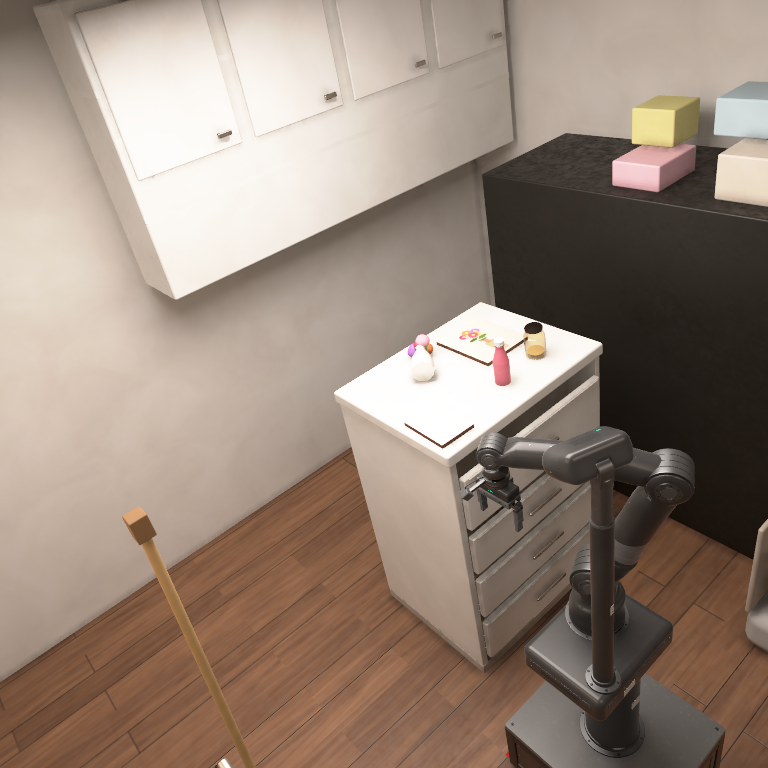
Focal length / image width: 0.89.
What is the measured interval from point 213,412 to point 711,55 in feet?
8.72

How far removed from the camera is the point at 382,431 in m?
2.39

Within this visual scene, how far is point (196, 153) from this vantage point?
255.1 cm

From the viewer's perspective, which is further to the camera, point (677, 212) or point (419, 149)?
point (419, 149)

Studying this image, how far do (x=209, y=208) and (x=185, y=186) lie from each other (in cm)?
12.6

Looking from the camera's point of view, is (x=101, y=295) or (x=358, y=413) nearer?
(x=358, y=413)

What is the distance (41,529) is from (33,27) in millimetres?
2003

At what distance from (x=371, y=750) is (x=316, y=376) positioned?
1860 mm

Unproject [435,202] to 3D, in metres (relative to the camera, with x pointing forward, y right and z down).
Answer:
(3.885, 0.290, -1.021)

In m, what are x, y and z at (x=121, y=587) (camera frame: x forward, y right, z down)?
(3.399, -1.292, 1.002)

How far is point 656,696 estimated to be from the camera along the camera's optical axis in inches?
88.63

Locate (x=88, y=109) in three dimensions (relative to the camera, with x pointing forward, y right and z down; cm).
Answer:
(239.8, -102.6, -95.3)

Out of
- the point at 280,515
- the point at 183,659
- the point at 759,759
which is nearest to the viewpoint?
the point at 759,759

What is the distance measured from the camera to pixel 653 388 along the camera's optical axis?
291.7cm

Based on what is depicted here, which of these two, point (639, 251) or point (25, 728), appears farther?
point (25, 728)

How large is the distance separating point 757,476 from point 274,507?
7.713ft

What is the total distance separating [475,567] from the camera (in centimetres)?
241.6

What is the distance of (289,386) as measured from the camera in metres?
3.65

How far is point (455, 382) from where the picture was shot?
7.975ft

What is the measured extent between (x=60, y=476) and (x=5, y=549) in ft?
1.23

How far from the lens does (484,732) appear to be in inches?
100.77

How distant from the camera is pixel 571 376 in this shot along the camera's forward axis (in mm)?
2409

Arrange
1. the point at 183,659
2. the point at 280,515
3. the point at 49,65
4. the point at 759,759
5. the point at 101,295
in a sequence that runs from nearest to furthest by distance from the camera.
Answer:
the point at 759,759 < the point at 49,65 < the point at 101,295 < the point at 183,659 < the point at 280,515
